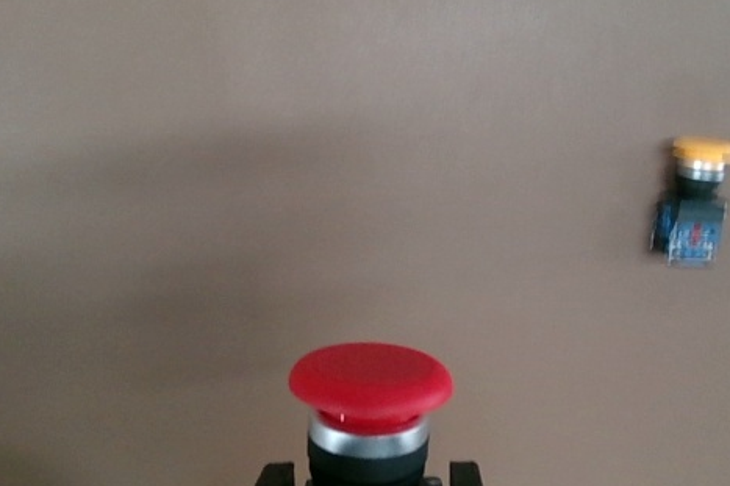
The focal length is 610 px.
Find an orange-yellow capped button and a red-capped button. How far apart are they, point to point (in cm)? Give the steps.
Orange-yellow capped button: at (693, 200), depth ~ 38.9 cm
Red-capped button: at (372, 385), depth ~ 13.7 cm
Gap in the image plane ~ 20.4 cm
Depth gap = 38.9 - 13.7 = 25.2 cm
Distance = sqrt(gap in the image plane**2 + depth gap**2) = sqrt(20.4**2 + 25.2**2) = 32.4 cm
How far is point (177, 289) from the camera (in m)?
0.41
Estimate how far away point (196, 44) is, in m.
0.36
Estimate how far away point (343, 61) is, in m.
0.37
